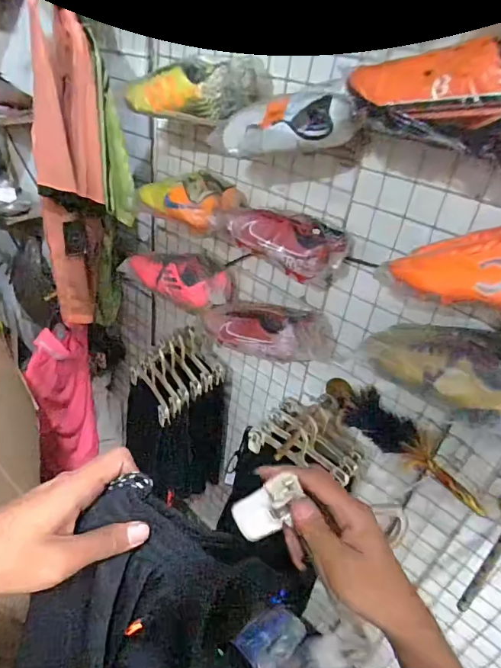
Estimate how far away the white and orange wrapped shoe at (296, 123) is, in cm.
73.4
